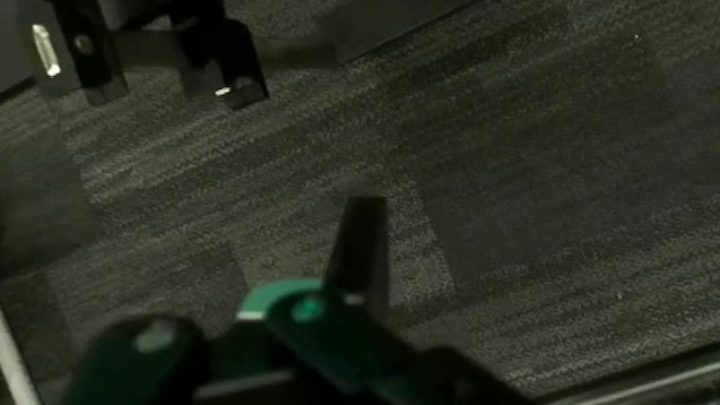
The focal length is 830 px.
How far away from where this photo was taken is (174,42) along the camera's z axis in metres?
0.458

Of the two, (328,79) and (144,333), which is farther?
(328,79)

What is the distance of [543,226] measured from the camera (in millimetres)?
1213

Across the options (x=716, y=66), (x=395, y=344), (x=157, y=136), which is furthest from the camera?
(x=157, y=136)

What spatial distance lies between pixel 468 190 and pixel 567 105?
7.79 inches

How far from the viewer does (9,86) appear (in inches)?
17.54

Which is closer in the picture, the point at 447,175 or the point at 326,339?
the point at 326,339

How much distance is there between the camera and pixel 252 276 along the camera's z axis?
4.618ft

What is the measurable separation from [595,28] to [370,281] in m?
1.101

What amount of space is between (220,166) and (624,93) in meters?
0.660

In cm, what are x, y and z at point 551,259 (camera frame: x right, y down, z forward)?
(28.5, 8.6, 121.5)

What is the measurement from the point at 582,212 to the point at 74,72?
3.072 feet

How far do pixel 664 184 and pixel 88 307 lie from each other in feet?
3.317

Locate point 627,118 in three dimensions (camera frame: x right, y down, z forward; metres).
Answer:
(0.382, -0.120, 1.145)

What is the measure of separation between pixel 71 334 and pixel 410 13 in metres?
0.879

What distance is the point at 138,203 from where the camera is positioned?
146.9cm

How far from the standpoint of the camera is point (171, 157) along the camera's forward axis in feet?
4.707

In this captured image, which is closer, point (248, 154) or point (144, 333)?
point (144, 333)

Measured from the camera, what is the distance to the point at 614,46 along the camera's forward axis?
3.736 feet

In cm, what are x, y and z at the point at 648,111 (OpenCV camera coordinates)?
(40.7, -12.9, 113.3)

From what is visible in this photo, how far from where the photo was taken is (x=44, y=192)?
5.061 ft

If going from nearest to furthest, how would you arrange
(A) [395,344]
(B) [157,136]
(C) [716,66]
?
(A) [395,344] < (C) [716,66] < (B) [157,136]

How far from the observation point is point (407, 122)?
1.271 metres
